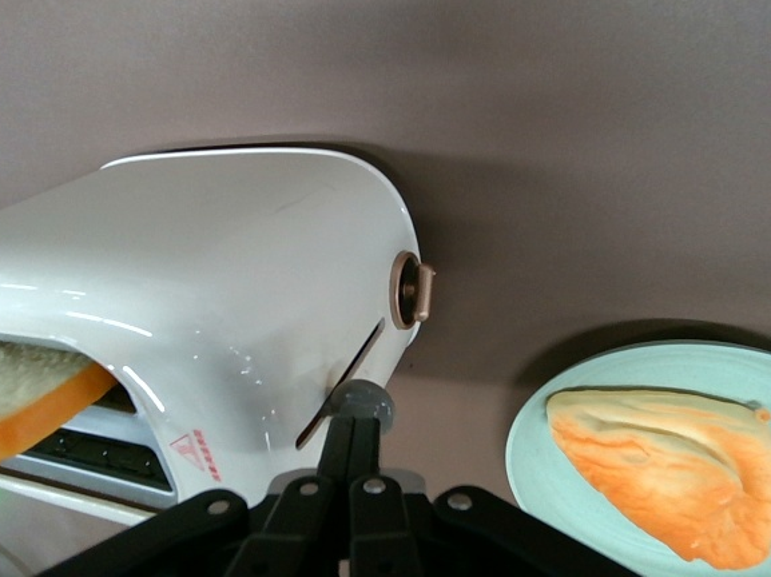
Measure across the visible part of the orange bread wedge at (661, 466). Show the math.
True span ≈ 7.7 cm
Edges: (648, 532), (677, 392)
Span in the image = √((677 - 648)² + (532 - 392)²) = 143 px
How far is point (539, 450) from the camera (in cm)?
32.2
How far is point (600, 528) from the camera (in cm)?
33.1
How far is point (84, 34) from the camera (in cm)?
30.8
